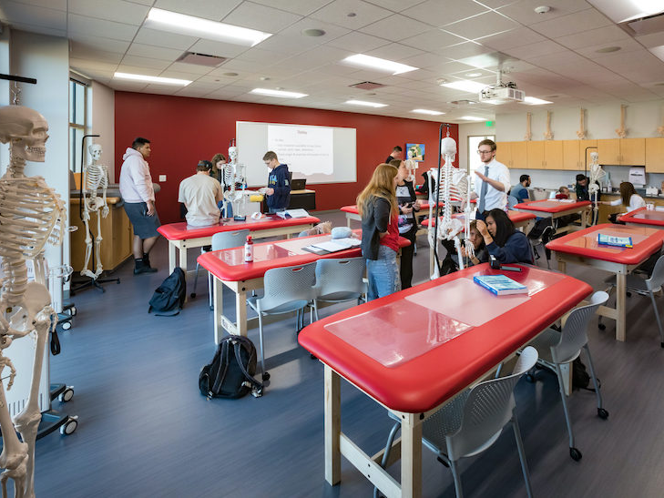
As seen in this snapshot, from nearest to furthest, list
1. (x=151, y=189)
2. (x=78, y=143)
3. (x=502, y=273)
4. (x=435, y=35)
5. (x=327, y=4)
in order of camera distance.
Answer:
(x=502, y=273) → (x=327, y=4) → (x=435, y=35) → (x=151, y=189) → (x=78, y=143)

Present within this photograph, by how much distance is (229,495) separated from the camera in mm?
1817

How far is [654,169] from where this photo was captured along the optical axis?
27.2 ft

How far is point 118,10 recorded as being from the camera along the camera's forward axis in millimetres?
3763

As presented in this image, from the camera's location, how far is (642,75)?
6.00m

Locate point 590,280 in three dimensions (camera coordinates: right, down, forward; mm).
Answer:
(3121, 384, 4938)

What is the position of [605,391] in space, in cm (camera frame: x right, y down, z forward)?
(175, 91, 262)

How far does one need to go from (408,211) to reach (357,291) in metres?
1.45

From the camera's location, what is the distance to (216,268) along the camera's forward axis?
293cm

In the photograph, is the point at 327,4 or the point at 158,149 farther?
the point at 158,149

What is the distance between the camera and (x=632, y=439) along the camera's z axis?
2137 mm

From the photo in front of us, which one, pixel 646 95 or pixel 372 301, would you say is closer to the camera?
pixel 372 301

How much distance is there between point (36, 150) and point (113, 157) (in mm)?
7098

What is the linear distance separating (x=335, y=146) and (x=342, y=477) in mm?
9755

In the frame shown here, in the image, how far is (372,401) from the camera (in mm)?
2537

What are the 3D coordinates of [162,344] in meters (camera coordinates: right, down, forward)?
(-1.34, 0.76, 3.35)

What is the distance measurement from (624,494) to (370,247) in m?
1.90

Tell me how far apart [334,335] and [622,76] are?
6.77m

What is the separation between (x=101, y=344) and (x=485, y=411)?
3039 mm

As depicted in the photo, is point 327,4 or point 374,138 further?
point 374,138

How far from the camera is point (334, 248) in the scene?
3.34m

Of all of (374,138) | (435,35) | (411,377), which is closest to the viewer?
(411,377)

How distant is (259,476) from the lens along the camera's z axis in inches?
76.1
